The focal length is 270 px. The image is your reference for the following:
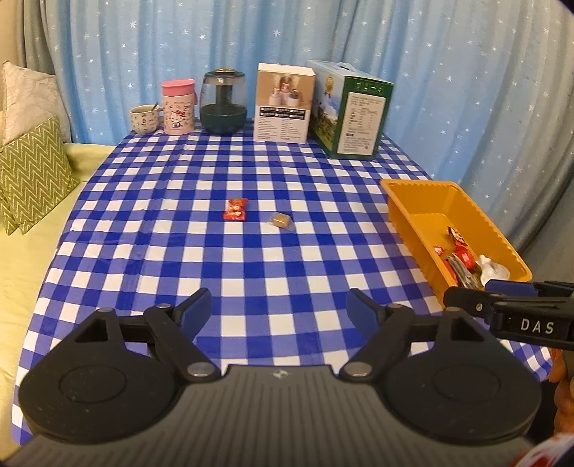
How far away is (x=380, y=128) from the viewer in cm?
57.3

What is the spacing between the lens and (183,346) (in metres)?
0.07

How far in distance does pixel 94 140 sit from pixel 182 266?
1.15 meters

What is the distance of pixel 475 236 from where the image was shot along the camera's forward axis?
16.48 inches

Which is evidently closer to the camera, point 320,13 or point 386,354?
point 386,354

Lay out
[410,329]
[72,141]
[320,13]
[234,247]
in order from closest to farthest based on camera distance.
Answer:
[410,329]
[234,247]
[320,13]
[72,141]

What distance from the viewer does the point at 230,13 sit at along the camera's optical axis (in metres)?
0.66

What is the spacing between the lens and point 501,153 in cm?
78.3

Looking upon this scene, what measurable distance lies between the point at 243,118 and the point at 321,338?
0.57 m

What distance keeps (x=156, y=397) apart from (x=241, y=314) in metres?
0.27

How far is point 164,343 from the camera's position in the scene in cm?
6.9

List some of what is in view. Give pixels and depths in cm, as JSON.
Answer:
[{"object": "small red foil-wrapped candy", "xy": [236, 209], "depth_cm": 42.2}, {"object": "blue-and-white checked tablecloth", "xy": [215, 252], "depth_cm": 36.9}]

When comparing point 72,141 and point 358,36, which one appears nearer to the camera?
point 358,36

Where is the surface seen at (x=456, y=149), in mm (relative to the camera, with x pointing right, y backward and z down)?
(721, -889, -315)

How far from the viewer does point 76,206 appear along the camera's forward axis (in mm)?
397

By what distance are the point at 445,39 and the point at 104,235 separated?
108.1cm

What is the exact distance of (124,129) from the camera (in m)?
1.01

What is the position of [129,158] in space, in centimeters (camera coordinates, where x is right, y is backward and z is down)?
(-34.5, -53.4, -15.8)
